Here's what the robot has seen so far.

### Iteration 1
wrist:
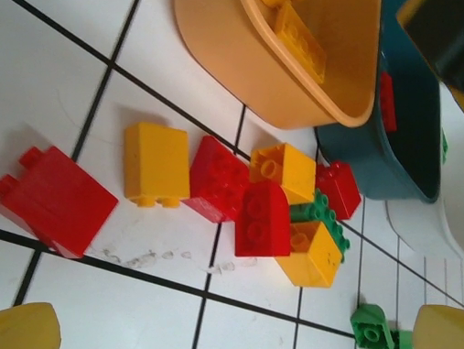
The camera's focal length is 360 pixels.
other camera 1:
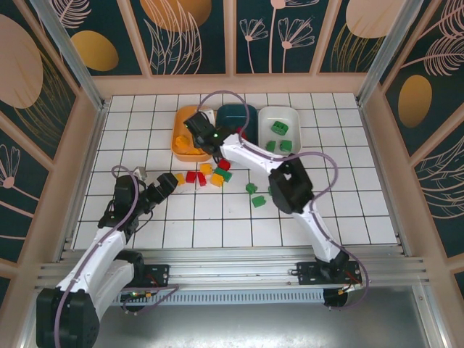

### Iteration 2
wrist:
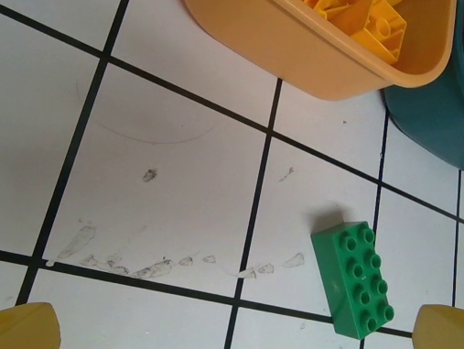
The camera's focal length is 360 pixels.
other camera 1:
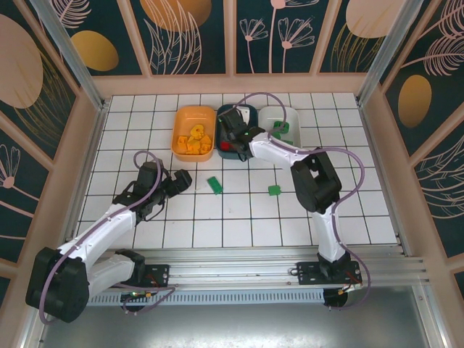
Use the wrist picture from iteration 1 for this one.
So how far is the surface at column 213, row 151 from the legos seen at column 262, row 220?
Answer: My estimate is 54 mm.
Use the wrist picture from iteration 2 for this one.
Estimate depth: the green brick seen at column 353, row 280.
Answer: Close to 209 mm.
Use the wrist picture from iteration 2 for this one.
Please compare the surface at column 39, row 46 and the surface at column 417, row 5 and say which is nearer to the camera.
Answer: Should be the surface at column 39, row 46.
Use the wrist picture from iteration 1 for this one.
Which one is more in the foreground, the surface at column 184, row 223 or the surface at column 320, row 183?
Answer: That's the surface at column 184, row 223.
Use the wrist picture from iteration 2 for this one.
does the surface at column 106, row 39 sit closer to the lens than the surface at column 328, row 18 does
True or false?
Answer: True.
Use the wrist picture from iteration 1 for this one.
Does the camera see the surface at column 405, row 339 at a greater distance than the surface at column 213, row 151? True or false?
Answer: True.
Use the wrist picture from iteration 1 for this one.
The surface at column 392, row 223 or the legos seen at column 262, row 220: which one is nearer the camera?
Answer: The legos seen at column 262, row 220 is closest.
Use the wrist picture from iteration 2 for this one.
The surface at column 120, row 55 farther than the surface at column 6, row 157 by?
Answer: Around 32 mm deeper.
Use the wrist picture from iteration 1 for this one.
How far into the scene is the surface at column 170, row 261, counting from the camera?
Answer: Somewhere near 202 mm.
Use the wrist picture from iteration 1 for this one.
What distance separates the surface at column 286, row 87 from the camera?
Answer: Close to 226 mm.
